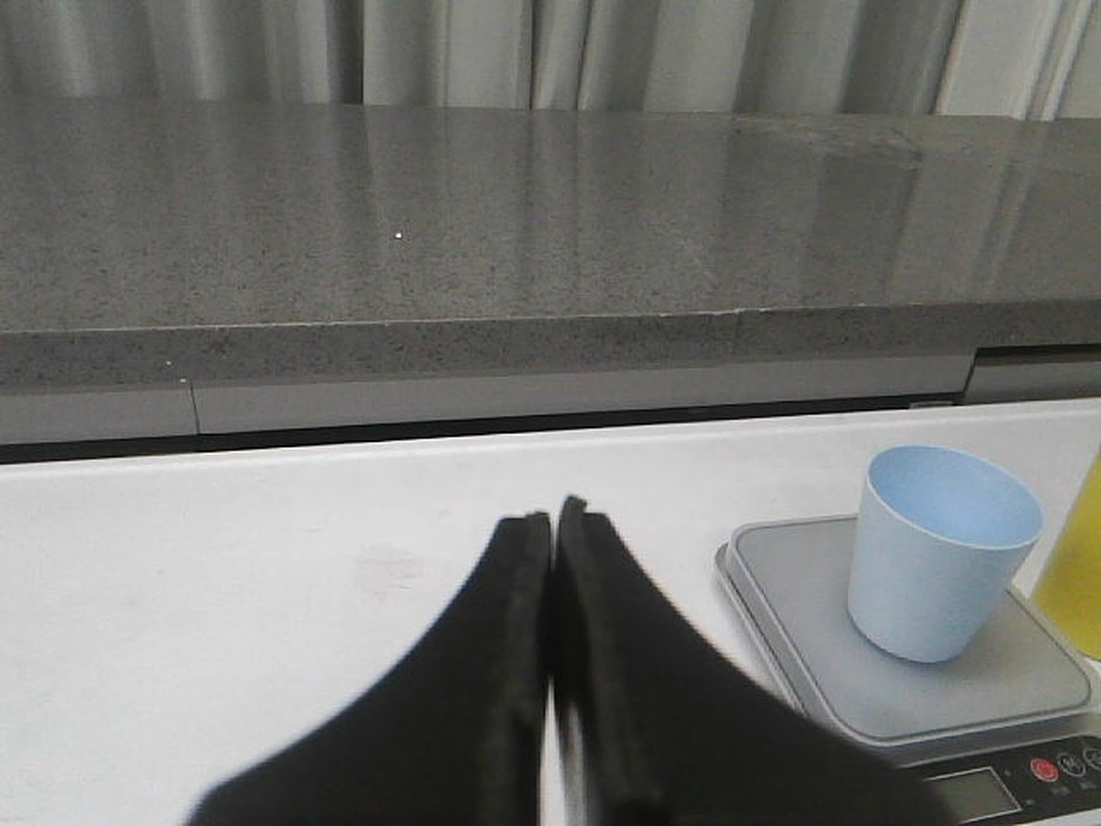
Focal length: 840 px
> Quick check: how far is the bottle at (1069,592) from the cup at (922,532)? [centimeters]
18.6
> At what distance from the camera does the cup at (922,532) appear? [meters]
0.352
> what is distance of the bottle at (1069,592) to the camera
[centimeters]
47.0
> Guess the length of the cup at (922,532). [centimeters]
10.0
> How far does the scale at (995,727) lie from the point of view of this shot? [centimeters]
37.4
